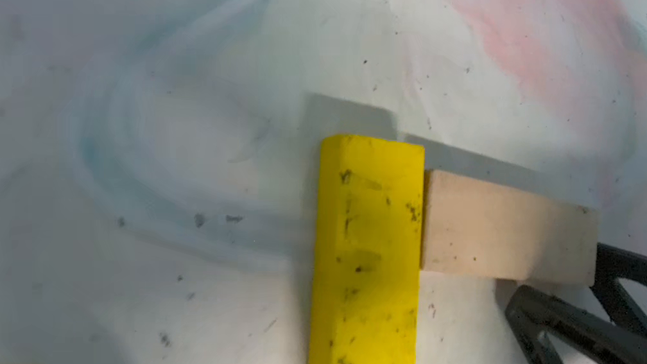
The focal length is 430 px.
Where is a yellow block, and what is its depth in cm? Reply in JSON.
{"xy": [371, 180], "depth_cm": 12.5}
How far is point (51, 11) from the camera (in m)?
0.097
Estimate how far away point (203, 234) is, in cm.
11.2
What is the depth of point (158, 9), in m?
0.108
